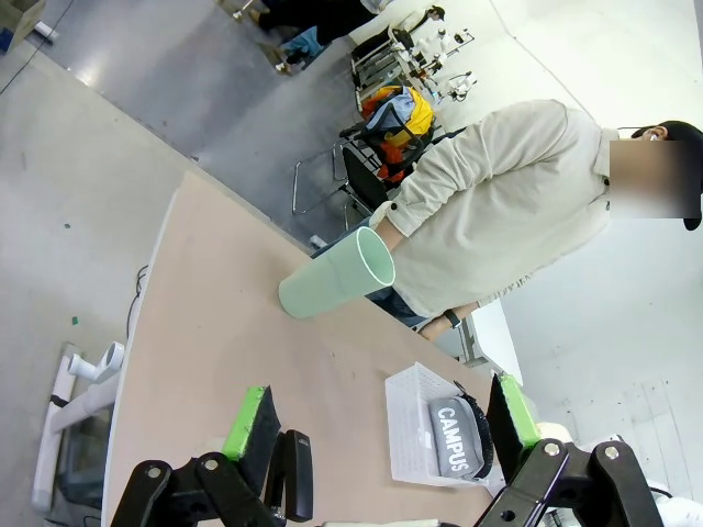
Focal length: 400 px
the cup measured width: 74 mm
the pouch depth (from camera): 776 mm
object length the cup: 172 mm
distance camera to the cup: 530 mm
Distance (the basket at column 409, row 413, the pouch at column 460, row 440): 218 mm
camera depth of the basket: 650 mm
